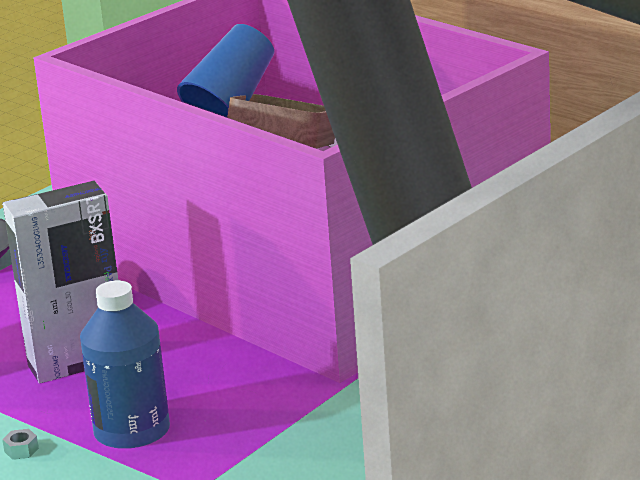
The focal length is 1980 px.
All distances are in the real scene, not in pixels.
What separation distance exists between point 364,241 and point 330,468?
0.695 feet

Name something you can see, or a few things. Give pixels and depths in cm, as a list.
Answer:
- box [59, 271]: 176.4 cm
- cup [228, 70]: 189.3 cm

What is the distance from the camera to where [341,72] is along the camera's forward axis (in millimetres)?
1327

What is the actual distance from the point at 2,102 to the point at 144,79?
88.98 inches

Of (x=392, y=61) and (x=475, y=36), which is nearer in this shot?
(x=392, y=61)

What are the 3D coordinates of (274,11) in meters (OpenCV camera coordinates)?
(-0.048, -0.242, 2.096)

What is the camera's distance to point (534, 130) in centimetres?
186.8

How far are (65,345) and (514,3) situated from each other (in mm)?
658

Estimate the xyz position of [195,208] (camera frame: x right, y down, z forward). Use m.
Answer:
(-0.115, -0.029, 1.827)

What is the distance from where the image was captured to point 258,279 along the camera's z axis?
179.7 centimetres

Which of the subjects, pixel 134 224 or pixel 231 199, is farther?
pixel 134 224

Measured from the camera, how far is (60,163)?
6.443 ft

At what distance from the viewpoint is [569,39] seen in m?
2.102

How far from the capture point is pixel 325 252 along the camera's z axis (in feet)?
5.616

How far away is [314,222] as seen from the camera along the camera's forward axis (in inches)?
67.22

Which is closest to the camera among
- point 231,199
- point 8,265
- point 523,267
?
point 523,267

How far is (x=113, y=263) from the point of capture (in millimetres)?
1783

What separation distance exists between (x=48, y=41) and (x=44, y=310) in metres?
2.838
